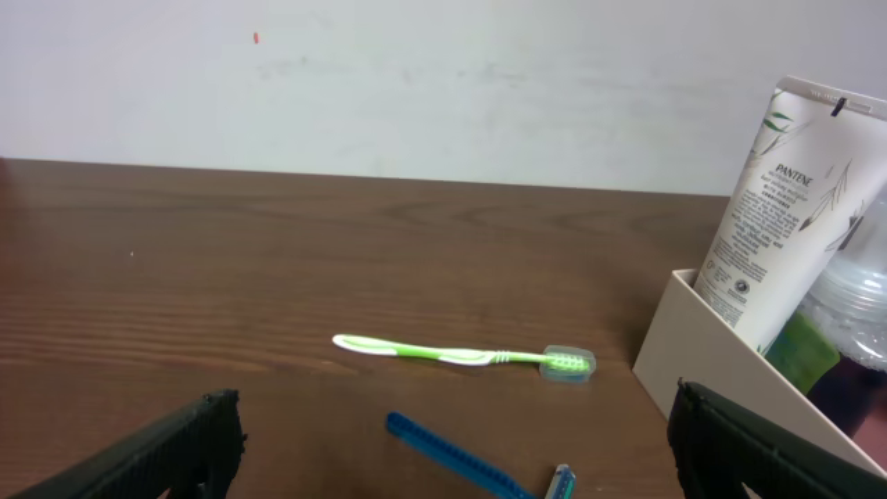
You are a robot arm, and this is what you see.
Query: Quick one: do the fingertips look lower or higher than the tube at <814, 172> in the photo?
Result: lower
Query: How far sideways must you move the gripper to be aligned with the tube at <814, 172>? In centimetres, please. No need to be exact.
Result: right by 18 centimetres
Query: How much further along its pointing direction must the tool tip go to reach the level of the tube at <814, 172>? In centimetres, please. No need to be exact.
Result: 14 centimetres
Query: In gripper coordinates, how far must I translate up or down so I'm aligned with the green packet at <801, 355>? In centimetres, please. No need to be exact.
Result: down by 9 centimetres
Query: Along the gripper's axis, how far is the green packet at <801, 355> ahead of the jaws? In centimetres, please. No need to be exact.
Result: 12 centimetres
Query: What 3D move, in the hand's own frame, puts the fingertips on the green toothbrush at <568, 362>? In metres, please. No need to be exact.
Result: right by 0.09 metres / down by 0.14 metres / forward by 0.18 metres
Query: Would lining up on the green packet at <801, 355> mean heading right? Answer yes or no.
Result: yes
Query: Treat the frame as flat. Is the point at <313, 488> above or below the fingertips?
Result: below
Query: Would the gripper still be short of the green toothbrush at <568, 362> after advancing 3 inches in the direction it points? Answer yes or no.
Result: yes
